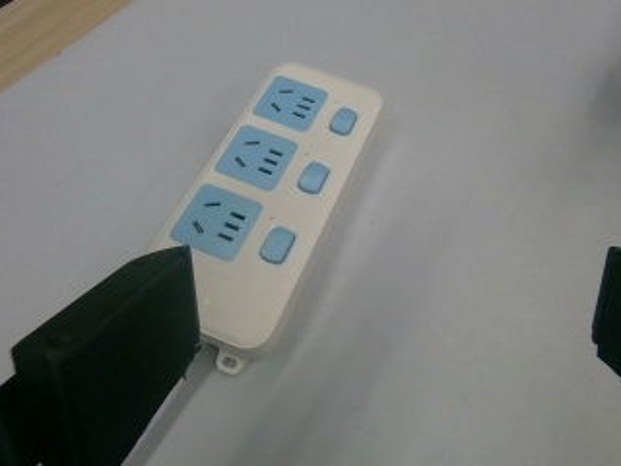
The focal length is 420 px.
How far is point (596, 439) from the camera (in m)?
0.203
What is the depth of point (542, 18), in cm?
33.9
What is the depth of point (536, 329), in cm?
22.5
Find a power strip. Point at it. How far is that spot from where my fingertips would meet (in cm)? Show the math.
Where the fingertips would meet: at (393, 261), depth ≈ 11.4 cm
Power strip: at (249, 218), depth ≈ 20.7 cm
Forward = object depth - fingertip depth = 20.7 - 11.4 = 9.3 cm
Right of the fingertips ≈ -6.2 cm
Down from the fingertips ≈ -1.5 cm
Distance = √(forward² + right² + down²) = √(9.3² + (-6.2)² + (-1.5)²) = 11.3 cm
